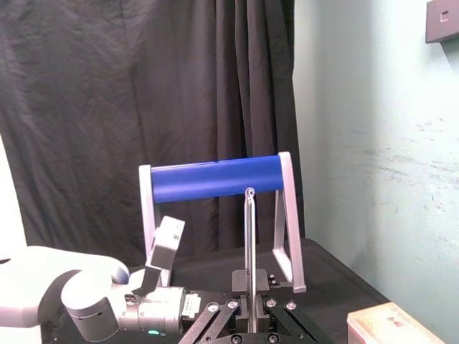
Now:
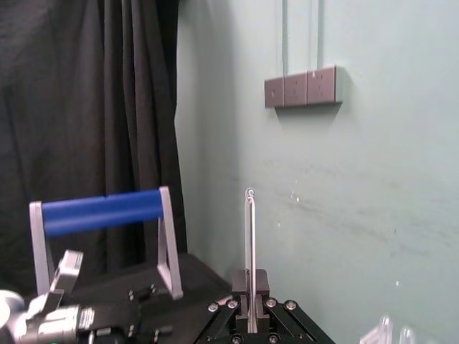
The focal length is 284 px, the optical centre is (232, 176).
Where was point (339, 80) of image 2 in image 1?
out of view
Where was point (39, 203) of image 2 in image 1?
[148, 167]
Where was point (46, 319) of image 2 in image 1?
[147, 299]
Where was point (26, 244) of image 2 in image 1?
hidden
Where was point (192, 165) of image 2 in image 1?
[310, 139]
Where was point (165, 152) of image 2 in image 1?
[282, 118]
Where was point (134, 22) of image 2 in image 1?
out of view
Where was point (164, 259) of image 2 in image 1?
[281, 242]
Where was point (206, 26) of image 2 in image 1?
out of view
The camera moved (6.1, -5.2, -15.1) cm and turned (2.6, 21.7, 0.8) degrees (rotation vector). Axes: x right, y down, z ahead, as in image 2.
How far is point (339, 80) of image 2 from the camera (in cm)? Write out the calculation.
Same point in image 1: out of view, so can't triangulate
Estimated depth ≈ 70.6 cm
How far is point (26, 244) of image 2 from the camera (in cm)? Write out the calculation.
Same point in image 1: hidden, so can't triangulate
Estimated depth ≈ 120.1 cm
